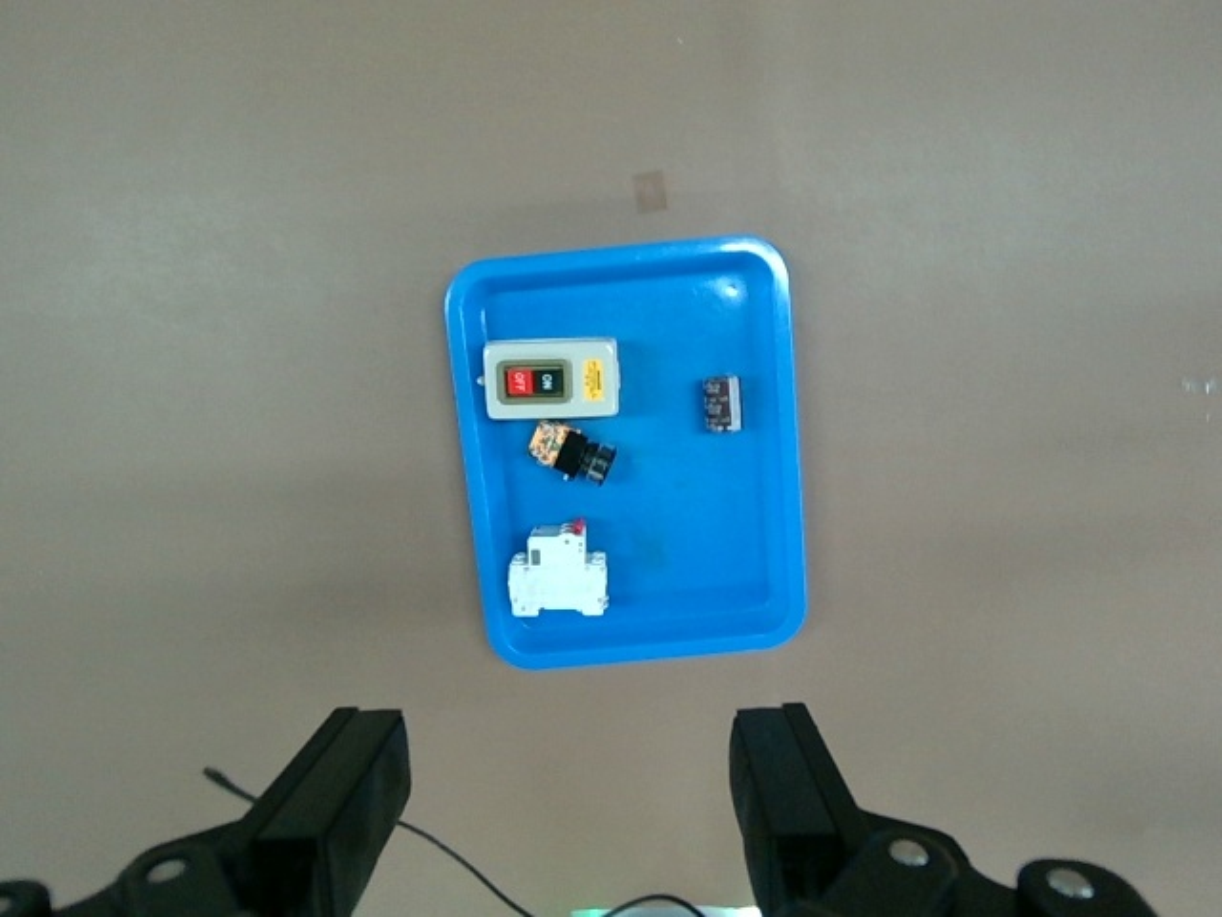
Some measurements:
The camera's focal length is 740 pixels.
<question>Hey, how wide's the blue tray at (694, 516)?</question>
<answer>26.3cm</answer>
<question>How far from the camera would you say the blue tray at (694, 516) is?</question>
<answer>62.6cm</answer>
